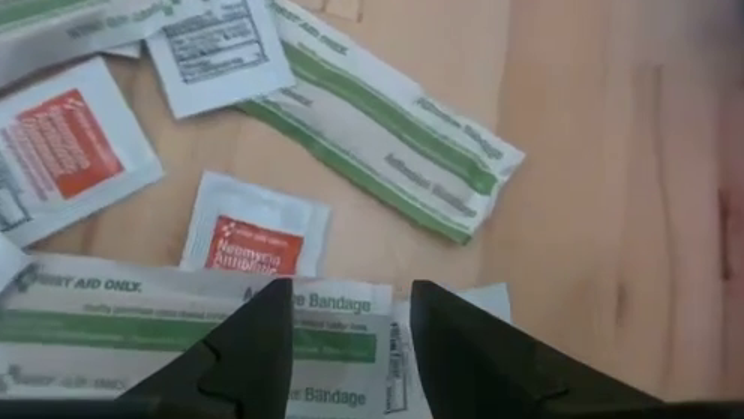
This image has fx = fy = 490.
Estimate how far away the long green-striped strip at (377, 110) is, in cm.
13.2
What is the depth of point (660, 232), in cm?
14.3
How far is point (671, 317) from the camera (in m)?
0.14
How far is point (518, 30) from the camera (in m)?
0.14
